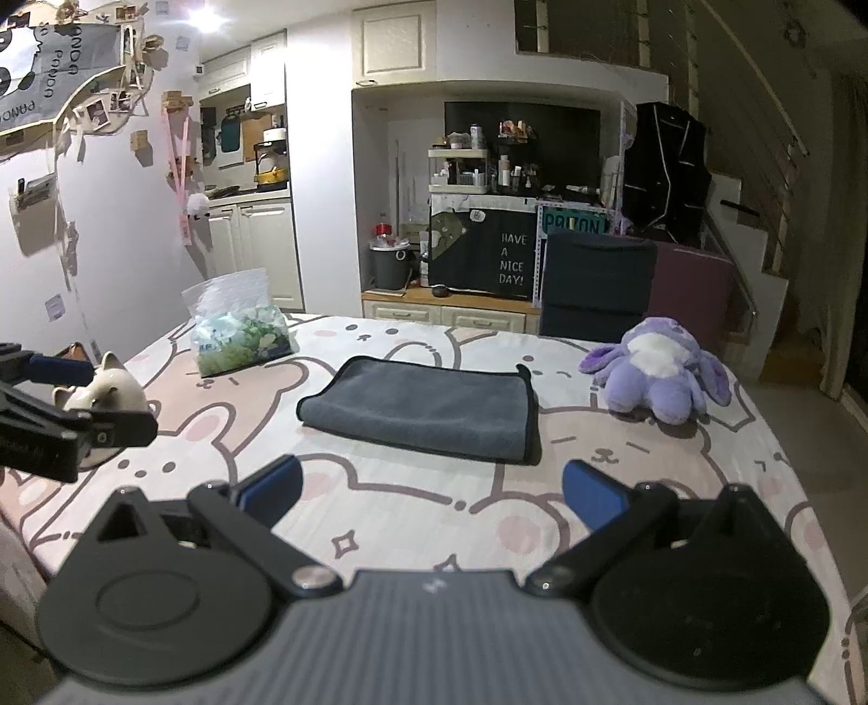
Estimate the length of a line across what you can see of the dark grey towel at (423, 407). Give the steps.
Physical size ~ 31.1 cm
Edge pixels: (299, 401), (536, 414)
Apparent size = sqrt((536 - 299)**2 + (414 - 401)**2) = 237 px
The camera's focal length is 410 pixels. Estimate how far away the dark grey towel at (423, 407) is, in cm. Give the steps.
Depth = focal length * physical size / apparent size = 410 * 31.1 / 237 = 53.8 cm
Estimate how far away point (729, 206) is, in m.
1.592
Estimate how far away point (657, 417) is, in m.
0.522
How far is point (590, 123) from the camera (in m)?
1.980
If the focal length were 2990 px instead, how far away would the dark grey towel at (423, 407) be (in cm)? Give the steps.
Depth = focal length * physical size / apparent size = 2990 * 31.1 / 237 = 392.4 cm
